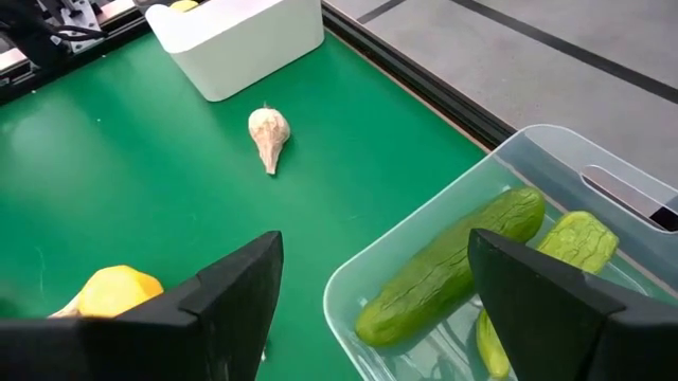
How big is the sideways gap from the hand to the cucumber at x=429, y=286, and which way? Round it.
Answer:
0.05 m right
